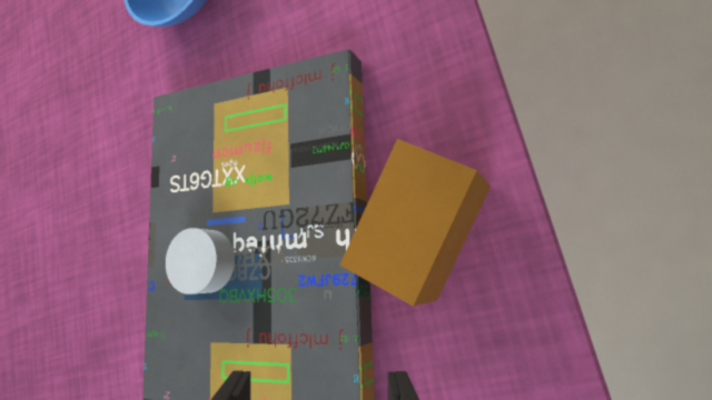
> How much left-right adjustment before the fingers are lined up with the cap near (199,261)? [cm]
left 8
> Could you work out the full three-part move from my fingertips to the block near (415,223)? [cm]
right 4; up 5; forward 7
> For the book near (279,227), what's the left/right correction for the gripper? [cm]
left 3
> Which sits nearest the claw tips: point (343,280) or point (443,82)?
point (343,280)
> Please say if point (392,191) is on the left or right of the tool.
right
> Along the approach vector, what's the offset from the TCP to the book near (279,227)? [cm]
13
